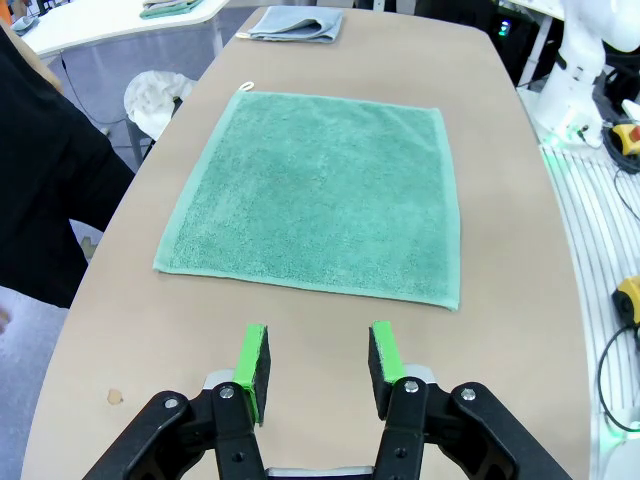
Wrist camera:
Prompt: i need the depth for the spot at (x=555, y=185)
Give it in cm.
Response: The camera is 64.4 centimeters from the spot at (x=555, y=185).

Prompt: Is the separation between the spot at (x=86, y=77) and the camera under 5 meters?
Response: yes

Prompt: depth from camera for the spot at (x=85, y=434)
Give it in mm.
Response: The depth is 276 millimeters.

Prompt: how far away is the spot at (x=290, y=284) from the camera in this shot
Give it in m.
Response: It's 0.372 meters away.

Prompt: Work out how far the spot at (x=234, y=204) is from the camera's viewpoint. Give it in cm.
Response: It's roughly 42.9 centimeters from the lens.

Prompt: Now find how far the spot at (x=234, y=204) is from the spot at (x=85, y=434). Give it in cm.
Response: I'd say 31.4 centimeters.

